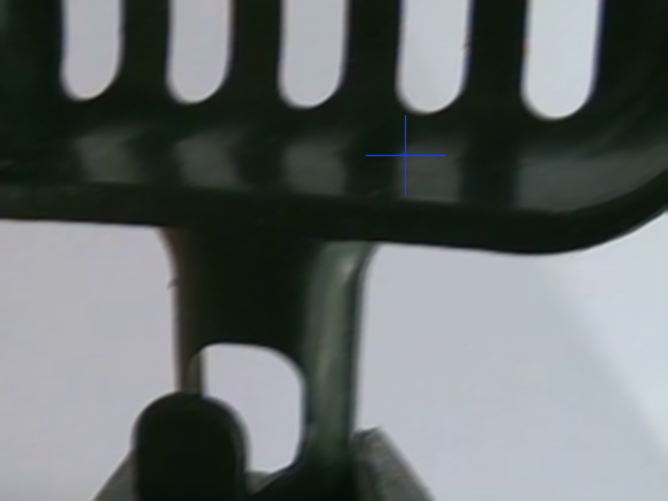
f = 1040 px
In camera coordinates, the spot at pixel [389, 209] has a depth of 11.1 cm.
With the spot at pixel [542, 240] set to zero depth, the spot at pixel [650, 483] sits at 78.5 cm.
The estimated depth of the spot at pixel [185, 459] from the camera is 11.6 cm.
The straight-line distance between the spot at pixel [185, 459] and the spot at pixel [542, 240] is 4.6 cm.
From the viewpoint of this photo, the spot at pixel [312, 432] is 11.9 cm away.
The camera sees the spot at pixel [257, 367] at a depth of 12.0 cm.
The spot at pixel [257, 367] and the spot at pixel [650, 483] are 84.4 cm apart.
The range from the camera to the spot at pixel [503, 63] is 12.8 cm.
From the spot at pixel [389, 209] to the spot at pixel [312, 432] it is 2.8 cm.
